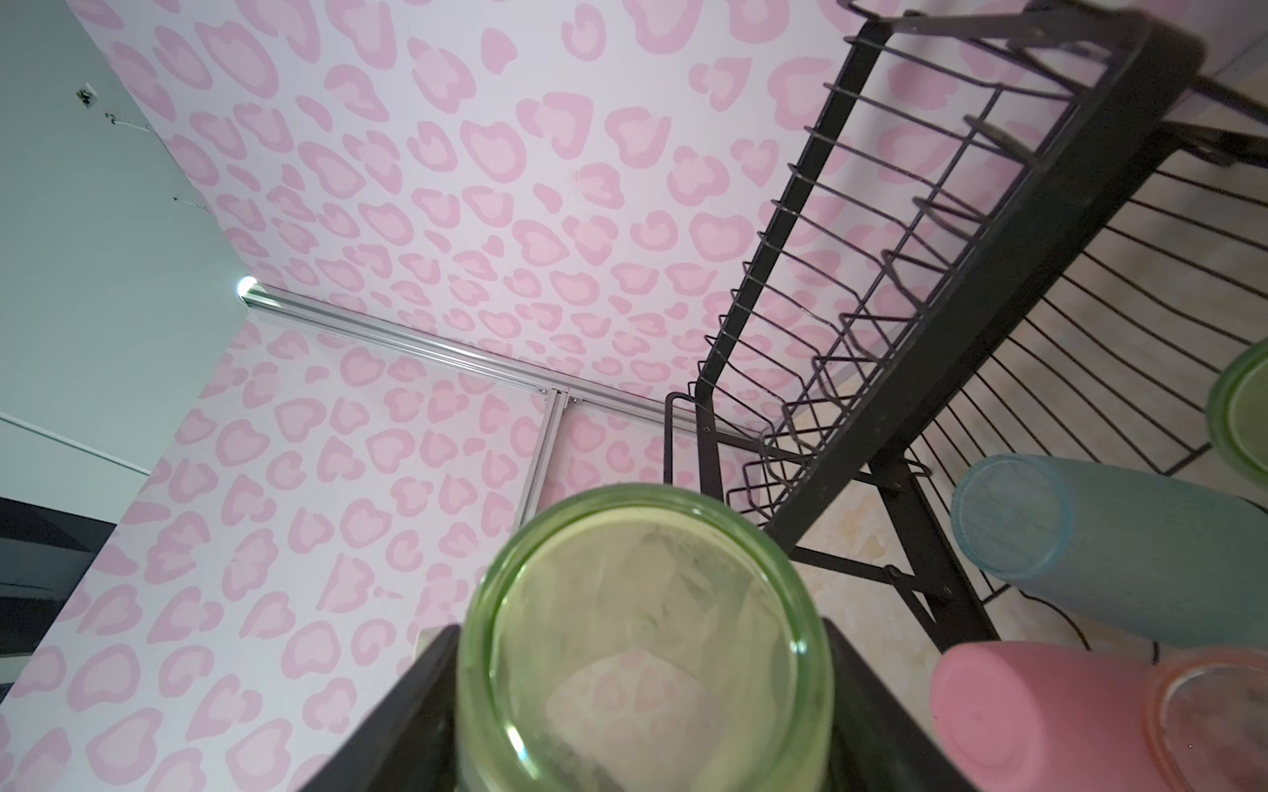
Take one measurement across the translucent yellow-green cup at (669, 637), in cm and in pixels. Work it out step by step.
Actual size: about 6.2 cm
Edges: (460, 637), (825, 637)
Size in the image = 825 - 460 = 365 px
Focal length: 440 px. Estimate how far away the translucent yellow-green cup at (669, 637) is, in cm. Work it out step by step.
Distance = focal length * actual size / size in the image = 440 * 6.2 / 365 = 7.5 cm
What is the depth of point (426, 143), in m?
0.493
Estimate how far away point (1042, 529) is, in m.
0.200
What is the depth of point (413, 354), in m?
0.812
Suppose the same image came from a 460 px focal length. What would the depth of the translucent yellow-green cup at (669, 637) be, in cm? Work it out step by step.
Distance = focal length * actual size / size in the image = 460 * 6.2 / 365 = 7.8 cm
